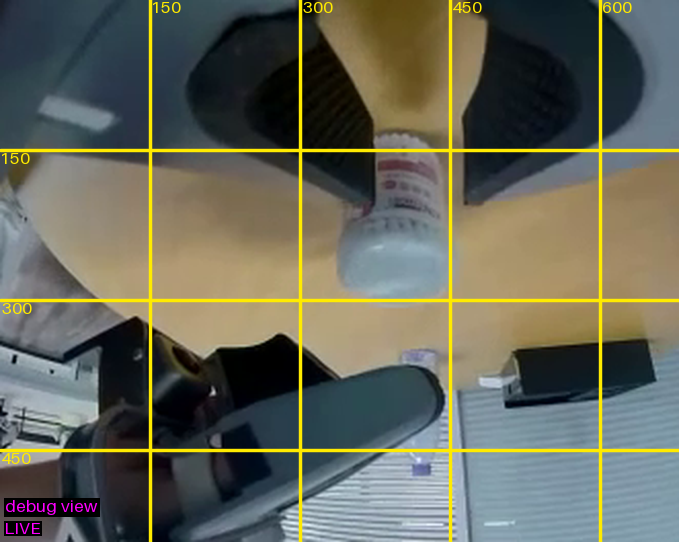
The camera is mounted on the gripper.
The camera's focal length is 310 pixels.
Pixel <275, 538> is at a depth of 12.4 cm.
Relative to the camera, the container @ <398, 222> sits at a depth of 12.9 cm.
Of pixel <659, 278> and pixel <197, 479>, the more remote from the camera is pixel <659, 278>.
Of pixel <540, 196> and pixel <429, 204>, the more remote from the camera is pixel <540, 196>.
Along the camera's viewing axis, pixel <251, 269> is 28.5 cm out.
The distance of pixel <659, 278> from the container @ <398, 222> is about 32.5 cm.
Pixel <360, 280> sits 14.8 cm from the camera.
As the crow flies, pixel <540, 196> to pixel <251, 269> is 23.7 cm.
